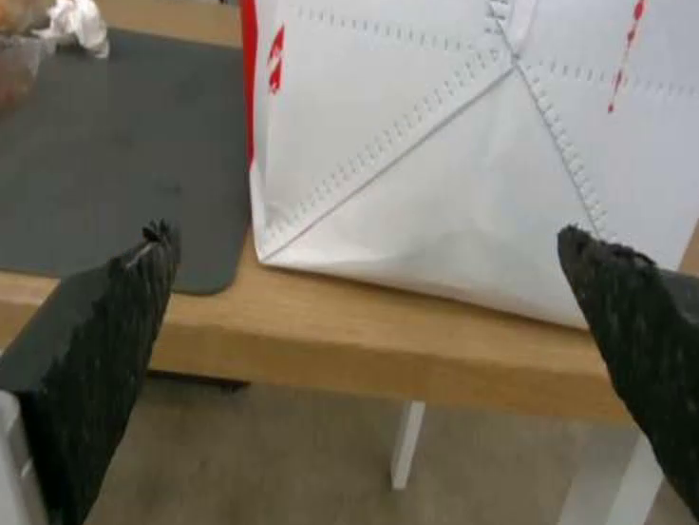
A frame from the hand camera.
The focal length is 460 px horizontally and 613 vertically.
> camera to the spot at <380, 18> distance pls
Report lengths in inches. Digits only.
7.6
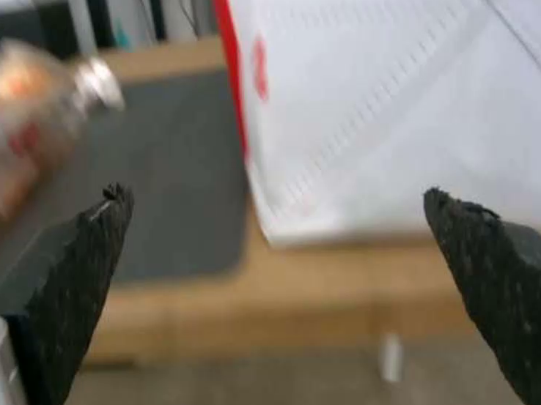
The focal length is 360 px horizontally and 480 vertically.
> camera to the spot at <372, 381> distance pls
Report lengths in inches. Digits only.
43.4
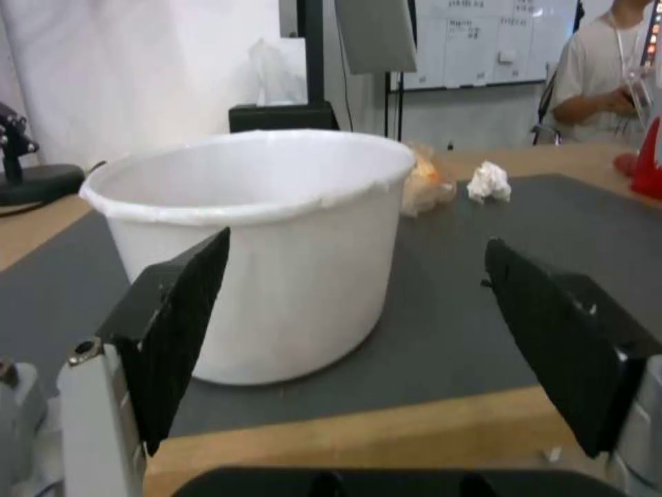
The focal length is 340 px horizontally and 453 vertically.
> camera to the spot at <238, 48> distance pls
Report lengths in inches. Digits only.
28.4
